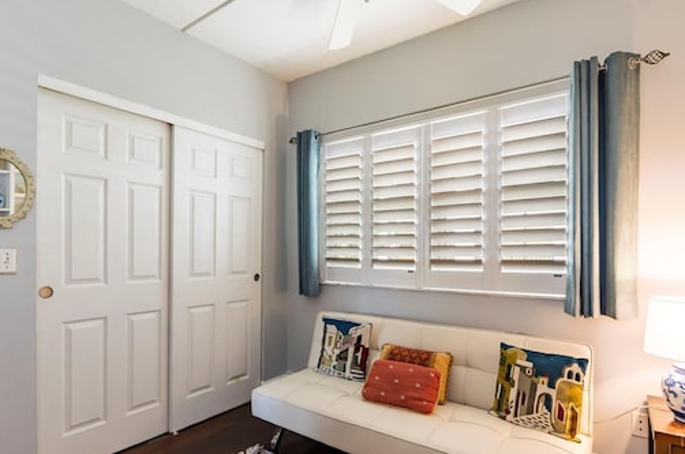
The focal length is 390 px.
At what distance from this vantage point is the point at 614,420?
201 centimetres

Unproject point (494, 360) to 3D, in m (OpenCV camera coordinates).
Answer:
(0.83, 0.74, 2.12)

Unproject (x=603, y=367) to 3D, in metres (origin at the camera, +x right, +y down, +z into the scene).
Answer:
(1.37, 0.74, 2.05)

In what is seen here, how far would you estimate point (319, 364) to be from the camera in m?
2.61

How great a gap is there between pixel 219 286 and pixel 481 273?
1831 millimetres

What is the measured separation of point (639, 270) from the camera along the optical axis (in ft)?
6.58

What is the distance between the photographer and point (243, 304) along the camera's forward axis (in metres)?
3.04

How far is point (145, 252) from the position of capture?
8.00 feet

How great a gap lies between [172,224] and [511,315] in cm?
221

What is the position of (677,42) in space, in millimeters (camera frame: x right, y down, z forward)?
(1606, -878, 1975)

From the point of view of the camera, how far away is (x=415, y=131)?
2.73 metres

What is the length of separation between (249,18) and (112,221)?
1516 millimetres

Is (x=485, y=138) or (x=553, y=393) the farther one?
(x=485, y=138)

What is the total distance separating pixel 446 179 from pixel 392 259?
0.66 meters

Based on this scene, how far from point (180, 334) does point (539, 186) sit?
2.43 m

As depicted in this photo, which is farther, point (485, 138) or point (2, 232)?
point (485, 138)

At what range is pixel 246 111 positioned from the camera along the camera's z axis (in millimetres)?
3102

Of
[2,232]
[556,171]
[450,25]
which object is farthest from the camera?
[450,25]

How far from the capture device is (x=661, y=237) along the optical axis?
1958 mm

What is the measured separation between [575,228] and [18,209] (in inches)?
108

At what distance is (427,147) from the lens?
2.66m

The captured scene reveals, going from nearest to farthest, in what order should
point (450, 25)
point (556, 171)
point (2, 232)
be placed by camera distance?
point (2, 232) → point (556, 171) → point (450, 25)

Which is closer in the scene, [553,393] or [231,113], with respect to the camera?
[553,393]
